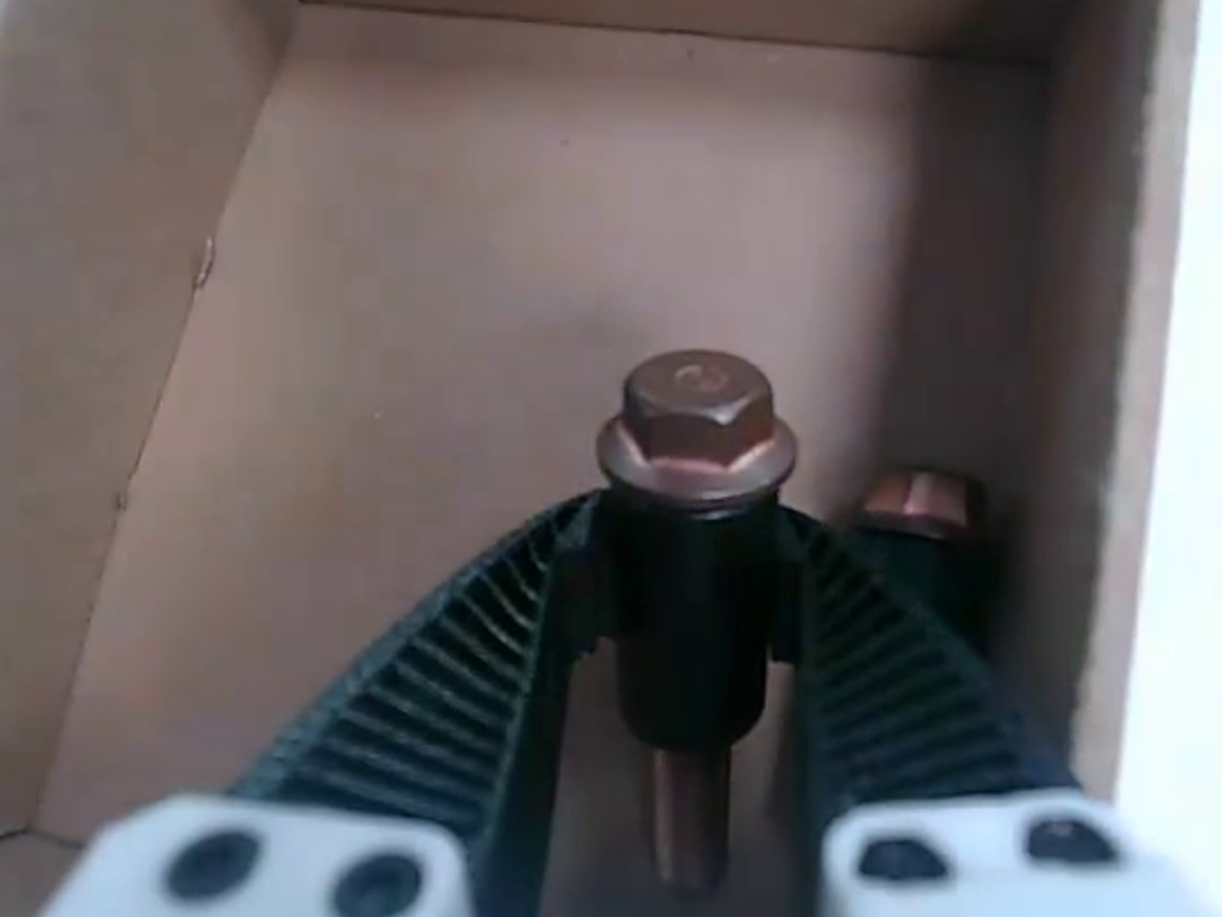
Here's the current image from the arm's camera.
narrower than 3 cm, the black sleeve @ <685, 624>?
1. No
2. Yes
2
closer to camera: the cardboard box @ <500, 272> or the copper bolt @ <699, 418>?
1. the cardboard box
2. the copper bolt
2
